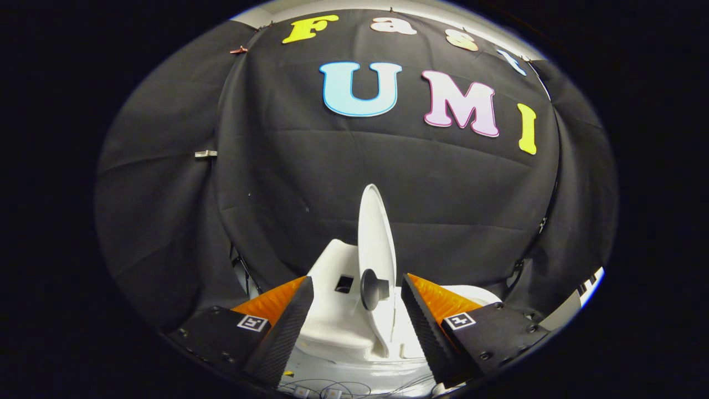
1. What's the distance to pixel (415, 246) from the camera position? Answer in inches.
Its depth is about 31 in.
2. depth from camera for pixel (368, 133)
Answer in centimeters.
Maybe 64 cm.
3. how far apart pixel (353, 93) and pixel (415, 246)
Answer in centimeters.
Estimated: 79 cm.
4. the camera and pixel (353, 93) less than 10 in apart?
No
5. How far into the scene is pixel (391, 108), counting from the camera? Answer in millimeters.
Roughly 604 mm from the viewpoint.
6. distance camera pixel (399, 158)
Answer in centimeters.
67 cm from the camera.
